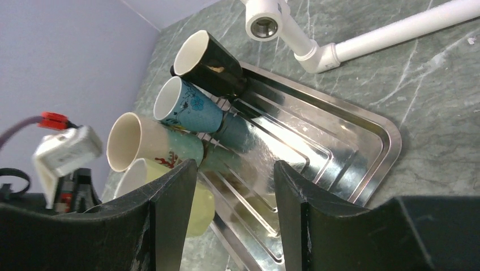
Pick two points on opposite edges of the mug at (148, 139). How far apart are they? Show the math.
Physical size ~ 14.4 cm
Edge pixels: (107, 143), (196, 136)
Apparent size = sqrt((196 - 107)**2 + (143 - 136)**2) = 89 px
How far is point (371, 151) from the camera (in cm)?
28.1
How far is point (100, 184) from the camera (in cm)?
69.5
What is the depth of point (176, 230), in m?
0.107
